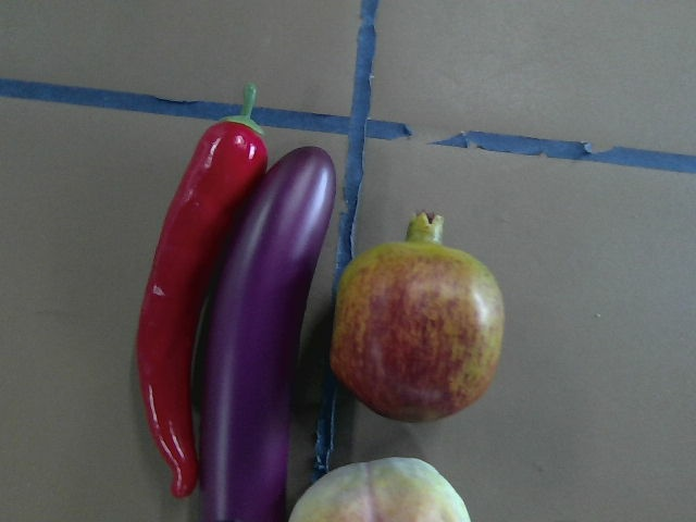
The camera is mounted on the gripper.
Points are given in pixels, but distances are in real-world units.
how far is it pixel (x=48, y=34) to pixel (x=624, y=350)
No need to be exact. The estimated distance from pixel (x=624, y=350) to pixel (x=48, y=34) is 35 cm.
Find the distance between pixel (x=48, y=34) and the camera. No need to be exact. The distance from the camera to pixel (x=48, y=34) is 27 cm.
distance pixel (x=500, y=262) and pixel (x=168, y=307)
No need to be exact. A string stretched from pixel (x=500, y=262) to pixel (x=168, y=307) would measure 17 cm.
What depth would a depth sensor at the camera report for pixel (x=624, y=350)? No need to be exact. In this image, the depth of pixel (x=624, y=350) is roughly 26 cm.
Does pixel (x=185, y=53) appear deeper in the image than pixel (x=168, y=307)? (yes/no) yes
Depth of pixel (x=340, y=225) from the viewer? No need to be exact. Along the camera's viewing axis, pixel (x=340, y=225) is 26 cm out.
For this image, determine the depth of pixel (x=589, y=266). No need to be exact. From the viewpoint of this photo, pixel (x=589, y=266) is 27 cm away.
